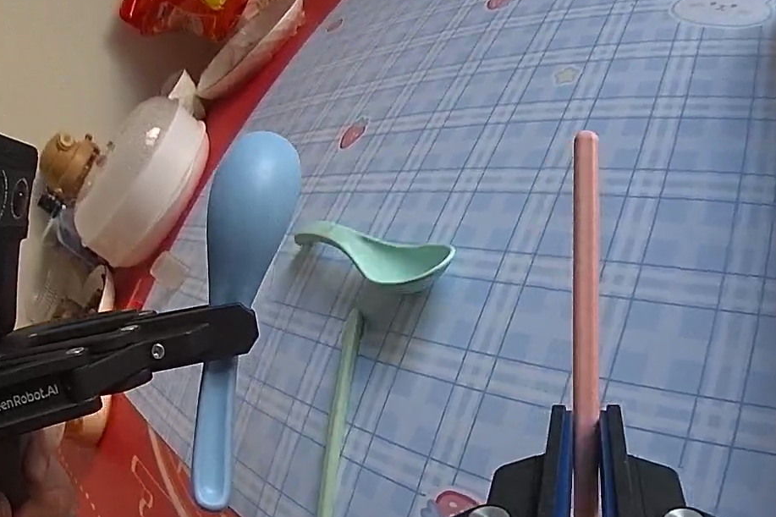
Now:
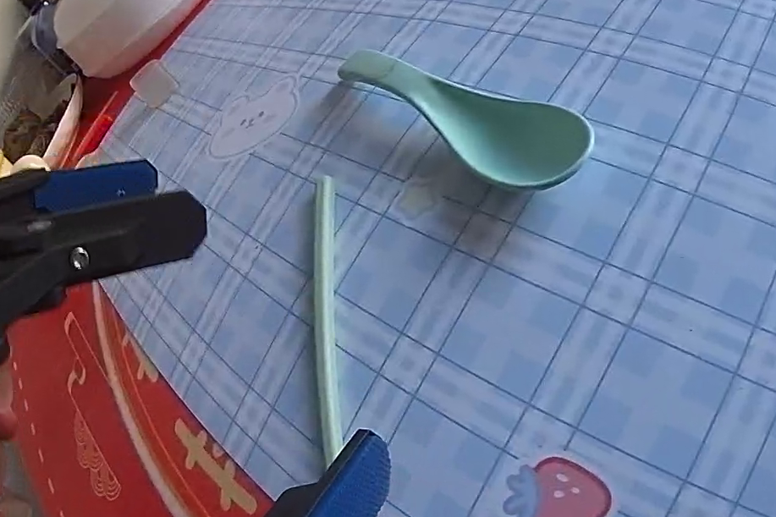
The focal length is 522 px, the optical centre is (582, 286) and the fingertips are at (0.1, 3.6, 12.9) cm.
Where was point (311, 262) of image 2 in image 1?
[295, 388]
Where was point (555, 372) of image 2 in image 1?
[442, 433]
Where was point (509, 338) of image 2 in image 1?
[414, 416]
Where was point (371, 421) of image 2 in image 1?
[339, 488]
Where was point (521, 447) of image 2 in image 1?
[426, 487]
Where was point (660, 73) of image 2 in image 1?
[502, 195]
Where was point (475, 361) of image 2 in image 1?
[395, 435]
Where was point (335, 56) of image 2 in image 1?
[293, 232]
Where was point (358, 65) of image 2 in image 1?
[308, 229]
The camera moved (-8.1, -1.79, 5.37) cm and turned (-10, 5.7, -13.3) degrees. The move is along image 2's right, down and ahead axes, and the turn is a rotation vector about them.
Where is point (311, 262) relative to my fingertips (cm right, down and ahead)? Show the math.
Match in image 1: (295, 388)
Lens distortion: too large to triangulate
Estimated depth ≈ 18.8 cm
Right of the camera ≈ -10.8 cm
Down from the camera ≈ -0.9 cm
From the fingertips = (right, down, depth) - fingertips = (-10.8, -0.9, 18.8) - (0.1, 3.6, 12.9) = (-10.9, -4.5, 5.9) cm
Between the fingers? no
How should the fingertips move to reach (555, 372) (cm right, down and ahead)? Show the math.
Match in image 1: (442, 433)
Lens distortion: small
With the camera's turn undone = (442, 433) rotated by (10, -5.7, 13.3) degrees = (370, 300)
Shift in x = 370 - 555 = -185 px
Pixels from centre = 370 - 582 = -212 px
Depth = (focal length · move right - pixels from centre · move ahead) / shift = (522 · (-8.1) - (-212) · 5.37) / (-185) = (-4228.2 - (-1138.44)) / (-185) = -3089.76 / (-185) = 16.7 cm
Right of the camera = (x - centre x) · depth / focal length = (555 - 582) · 16.7 / 522 = -0.9 cm
Down from the camera = (y - centre y) · depth / focal length = (372 - 286) · 16.7 / 522 = 2.8 cm
From the fingertips = (right, down, depth) - fingertips = (-0.9, 2.8, 16.7) - (0.1, 3.6, 12.9) = (-1.0, -0.8, 3.8) cm
Between the fingers? no
